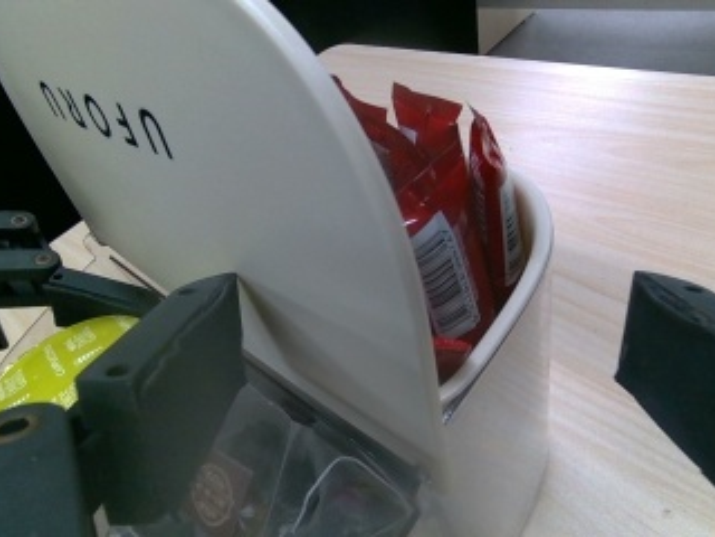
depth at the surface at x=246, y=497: 122 mm
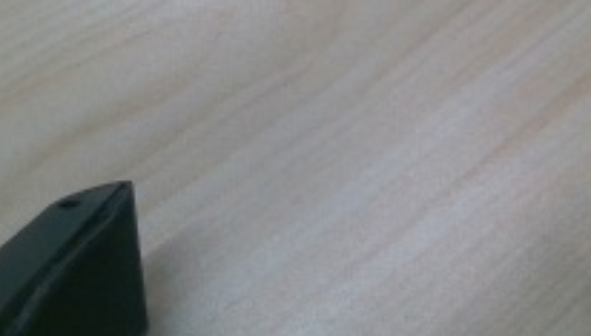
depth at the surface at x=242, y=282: 105 mm
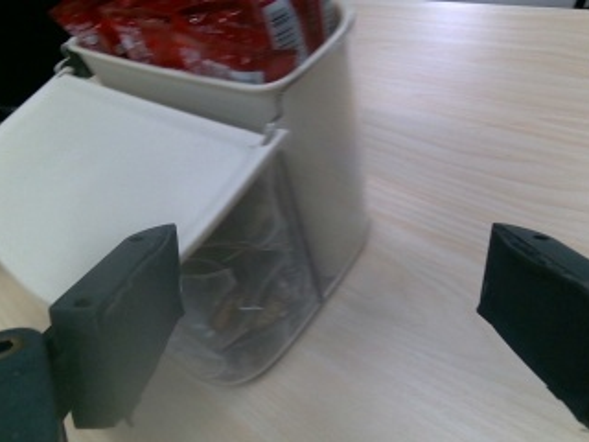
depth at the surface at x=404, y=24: 432 mm
